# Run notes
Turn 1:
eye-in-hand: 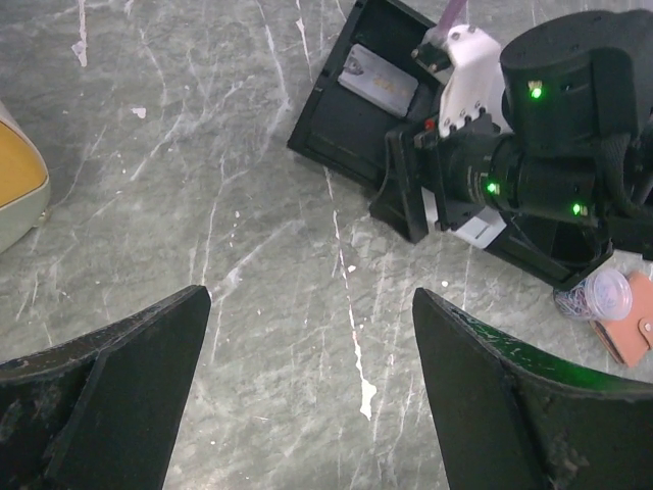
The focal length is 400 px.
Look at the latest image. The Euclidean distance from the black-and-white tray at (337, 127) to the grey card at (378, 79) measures 0.08 m.
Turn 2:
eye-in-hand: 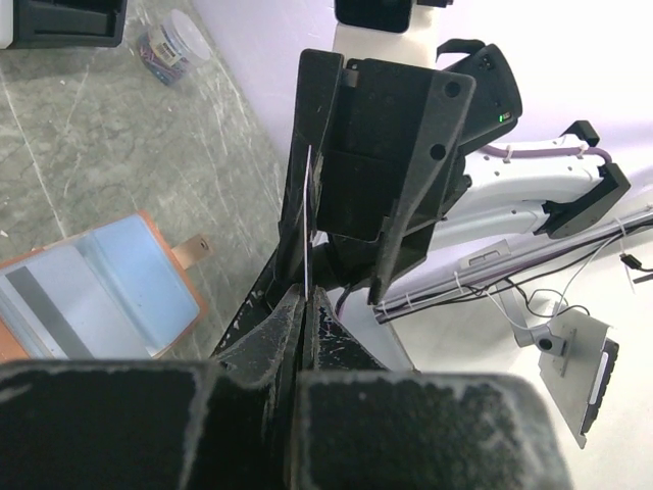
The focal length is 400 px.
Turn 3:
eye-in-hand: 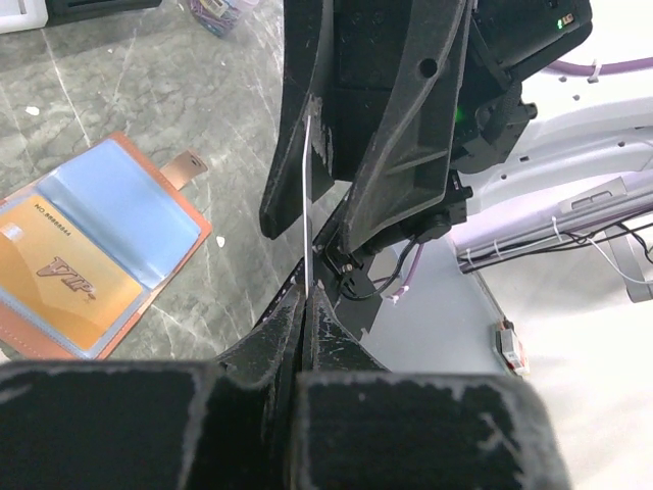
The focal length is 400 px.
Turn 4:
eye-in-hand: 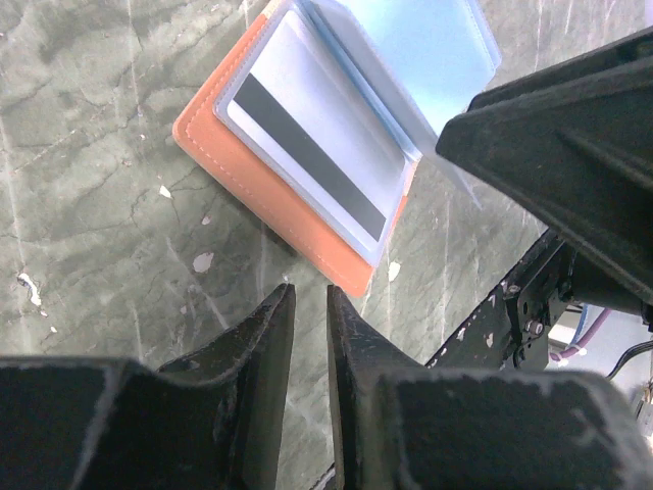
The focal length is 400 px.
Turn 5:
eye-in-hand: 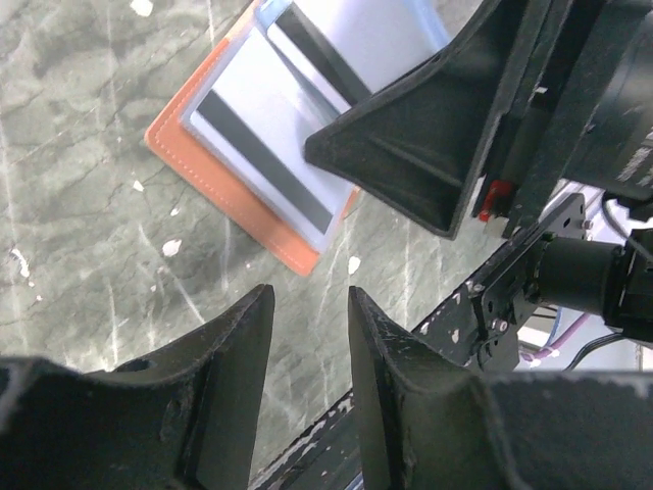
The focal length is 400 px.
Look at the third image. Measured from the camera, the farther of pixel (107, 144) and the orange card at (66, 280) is pixel (107, 144).
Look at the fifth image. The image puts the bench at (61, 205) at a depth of 0.14 m.
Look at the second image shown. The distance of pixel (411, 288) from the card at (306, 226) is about 0.71 m.
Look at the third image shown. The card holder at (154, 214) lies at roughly 0.30 m from the camera.
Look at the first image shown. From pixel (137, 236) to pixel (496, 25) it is 0.54 m.
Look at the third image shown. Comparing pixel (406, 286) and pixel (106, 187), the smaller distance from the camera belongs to pixel (106, 187).
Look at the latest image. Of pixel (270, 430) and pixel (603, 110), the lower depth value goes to pixel (603, 110).
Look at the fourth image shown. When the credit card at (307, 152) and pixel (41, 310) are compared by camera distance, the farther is the credit card at (307, 152).
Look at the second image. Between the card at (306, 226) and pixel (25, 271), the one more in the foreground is the card at (306, 226).
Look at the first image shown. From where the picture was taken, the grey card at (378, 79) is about 0.44 m away.
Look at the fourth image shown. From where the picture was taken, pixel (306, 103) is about 0.15 m away.
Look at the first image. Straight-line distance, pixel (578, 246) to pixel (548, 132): 0.23 m.
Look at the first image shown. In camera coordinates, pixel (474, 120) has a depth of 0.32 m.
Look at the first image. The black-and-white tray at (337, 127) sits 0.42 m from the camera.
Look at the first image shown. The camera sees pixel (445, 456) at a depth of 0.11 m.
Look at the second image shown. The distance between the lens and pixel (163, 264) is 0.32 m.
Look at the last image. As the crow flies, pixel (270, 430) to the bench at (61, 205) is 0.15 m.
